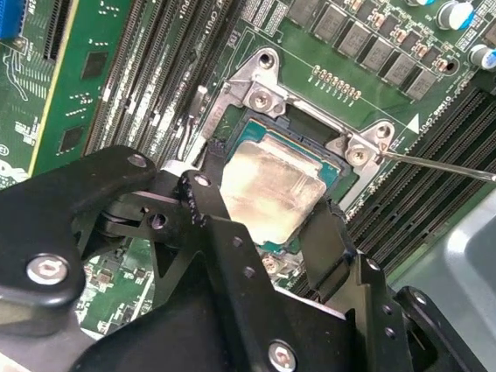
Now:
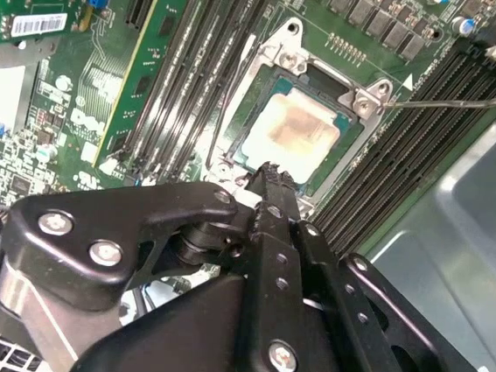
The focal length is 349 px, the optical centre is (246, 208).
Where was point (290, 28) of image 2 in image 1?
[263, 60]
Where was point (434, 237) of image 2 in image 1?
[444, 309]
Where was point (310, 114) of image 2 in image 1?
[290, 165]
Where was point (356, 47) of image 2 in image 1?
[348, 83]
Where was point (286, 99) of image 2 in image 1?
[258, 147]
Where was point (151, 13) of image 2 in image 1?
[64, 51]
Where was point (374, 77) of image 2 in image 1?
[371, 118]
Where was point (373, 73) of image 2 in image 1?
[370, 113]
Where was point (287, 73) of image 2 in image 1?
[260, 116]
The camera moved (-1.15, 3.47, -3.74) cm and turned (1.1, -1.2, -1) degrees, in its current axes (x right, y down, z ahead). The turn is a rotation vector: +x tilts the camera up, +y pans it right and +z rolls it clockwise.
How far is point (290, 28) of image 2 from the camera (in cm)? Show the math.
Match in image 1: (263, 60)
Lens distortion: small
With the camera's turn undone = (263, 60) rotated by (-1.1, 1.2, 1) degrees = (273, 68)
Disparity in y = 68 - 28 = 40 px
Pixels from centre = 68 - 208 = -140 px
Depth = (focal length × move down - pixels from centre × move ahead) / disparity = (349 × 3.47 - (-140) × (-3.74)) / 40 = (1211.03 - 523.6) / 40 = 687.43 / 40 = 17.2 cm
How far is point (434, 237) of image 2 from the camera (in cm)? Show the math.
Match in image 1: (444, 309)
Lens distortion: small
With the camera's turn undone = (444, 309) rotated by (-1.1, 1.2, 1) degrees = (453, 321)
Disparity in y = 321 - 237 = 84 px
Pixels from centre = 321 - 208 = 113 px
Depth = (focal length × move down - pixels from centre × move ahead) / disparity = (349 × 3.47 - 113 × (-3.74)) / 84 = (1211.03 - (-422.62)) / 84 = 1633.65 / 84 = 19.4 cm
